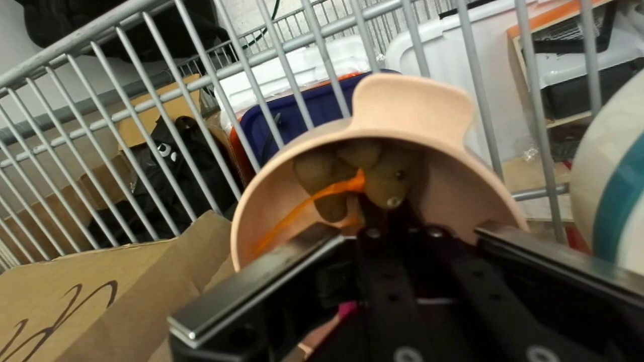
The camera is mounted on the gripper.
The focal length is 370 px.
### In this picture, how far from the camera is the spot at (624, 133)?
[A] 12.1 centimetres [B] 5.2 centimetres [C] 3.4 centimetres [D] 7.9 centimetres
[A]

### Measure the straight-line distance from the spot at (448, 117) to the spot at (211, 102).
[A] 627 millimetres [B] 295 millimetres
[A]

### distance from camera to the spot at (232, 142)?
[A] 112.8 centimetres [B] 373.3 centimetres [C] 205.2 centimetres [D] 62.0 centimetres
[D]

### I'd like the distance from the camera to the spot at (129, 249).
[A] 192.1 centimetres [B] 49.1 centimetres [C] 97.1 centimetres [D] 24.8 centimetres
[D]

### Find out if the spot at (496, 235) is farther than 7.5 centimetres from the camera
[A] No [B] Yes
[B]

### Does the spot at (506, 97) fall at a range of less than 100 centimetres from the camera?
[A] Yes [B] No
[A]

